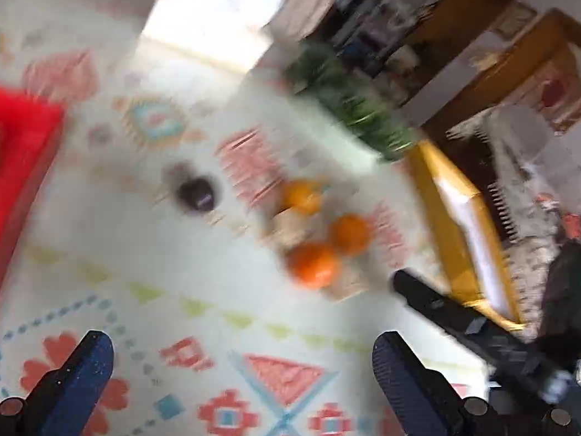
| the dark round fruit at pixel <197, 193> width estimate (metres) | 0.025 |
